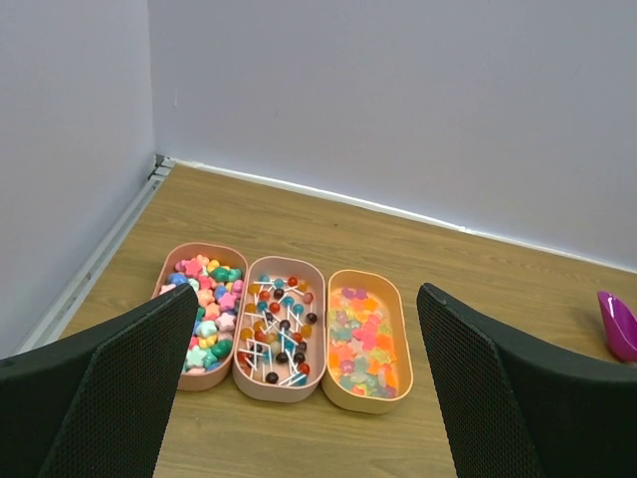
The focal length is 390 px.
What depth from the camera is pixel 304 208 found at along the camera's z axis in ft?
2.316

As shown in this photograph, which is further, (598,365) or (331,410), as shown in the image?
(331,410)

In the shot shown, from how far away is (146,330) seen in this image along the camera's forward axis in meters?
0.108

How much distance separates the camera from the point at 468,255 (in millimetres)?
718

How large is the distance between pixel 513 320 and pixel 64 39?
70.3 centimetres

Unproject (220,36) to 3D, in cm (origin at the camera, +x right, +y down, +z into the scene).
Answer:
(-15.7, -32.4, 60.3)

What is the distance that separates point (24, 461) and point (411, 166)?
28.19 inches

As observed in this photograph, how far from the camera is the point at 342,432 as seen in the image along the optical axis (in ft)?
1.384

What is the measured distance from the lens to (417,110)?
65.6cm

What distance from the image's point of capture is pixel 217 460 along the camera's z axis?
0.373 meters

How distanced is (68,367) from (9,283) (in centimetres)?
43.0

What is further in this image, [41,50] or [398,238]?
[398,238]

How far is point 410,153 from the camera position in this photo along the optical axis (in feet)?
2.322

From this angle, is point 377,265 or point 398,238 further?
point 398,238

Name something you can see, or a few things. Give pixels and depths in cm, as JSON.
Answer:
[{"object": "candies", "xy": [283, 324], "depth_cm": 48.7}]

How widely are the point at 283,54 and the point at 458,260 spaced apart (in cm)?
45.9

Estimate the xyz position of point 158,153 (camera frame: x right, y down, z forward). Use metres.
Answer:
(-0.311, -0.172, 0.743)

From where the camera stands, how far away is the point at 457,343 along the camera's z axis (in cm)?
10.6
